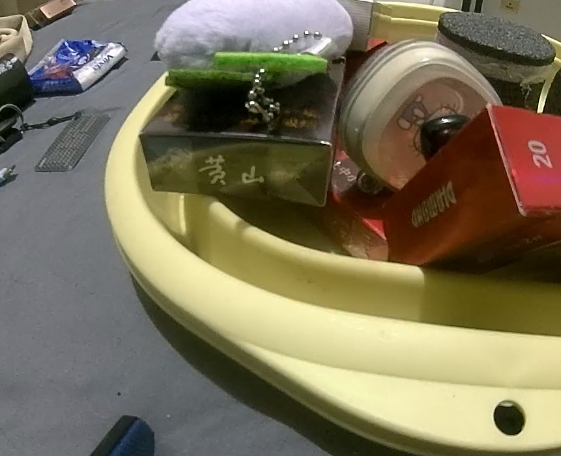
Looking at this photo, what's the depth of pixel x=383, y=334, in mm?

Roughly 75 mm.

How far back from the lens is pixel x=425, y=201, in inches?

Maybe 3.5 in.

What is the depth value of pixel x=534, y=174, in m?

Somewhere near 0.062 m.

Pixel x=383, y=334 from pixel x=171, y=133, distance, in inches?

The distance is about 2.7 in.

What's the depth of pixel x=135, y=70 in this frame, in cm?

Roughly 25.7 cm from the viewpoint.

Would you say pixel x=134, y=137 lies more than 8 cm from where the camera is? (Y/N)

Y

